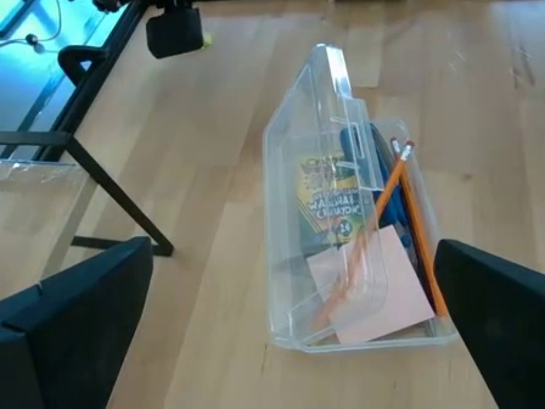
How far forward, along the gripper's axis, is the pencil at pixel column 411, row 200 from the tips of the jaws? In inches, please. No need to be exact.
Approx. 10 in.
How far left or right should I steer the arm to line up with the pencil at pixel column 411, row 200? In inches, please. No need to be exact.
5 in to the right.
